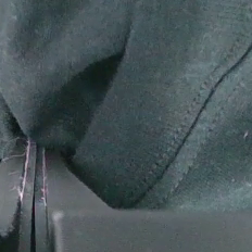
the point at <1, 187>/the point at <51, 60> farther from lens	The point at <51, 60>
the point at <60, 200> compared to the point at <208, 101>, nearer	The point at <60, 200>
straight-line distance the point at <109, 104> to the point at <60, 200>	4.5 cm
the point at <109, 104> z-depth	12.6 cm
